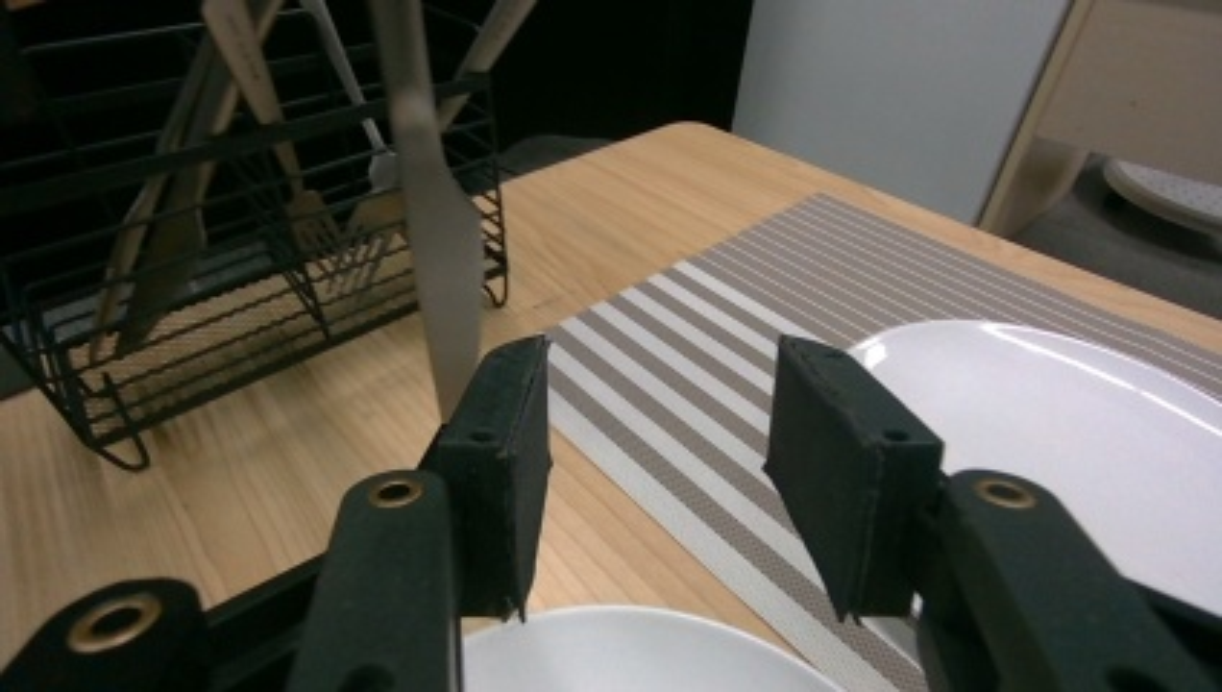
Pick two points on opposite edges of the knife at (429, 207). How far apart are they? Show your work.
Physical size: about 1.6 cm
Endpoints: (407, 211), (466, 201)
Size in the image = sqrt((466 - 407)^2 + (211 - 201)^2) = 60 px
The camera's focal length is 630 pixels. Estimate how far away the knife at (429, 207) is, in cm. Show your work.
Distance = focal length * physical size / size in the image = 630 * 1.6 / 60 = 16.8 cm
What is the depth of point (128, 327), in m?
0.267
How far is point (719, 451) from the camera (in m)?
0.283
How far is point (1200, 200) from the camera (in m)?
1.476
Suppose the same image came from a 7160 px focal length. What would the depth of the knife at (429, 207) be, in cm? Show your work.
Distance = focal length * physical size / size in the image = 7160 * 1.6 / 60 = 190.9 cm
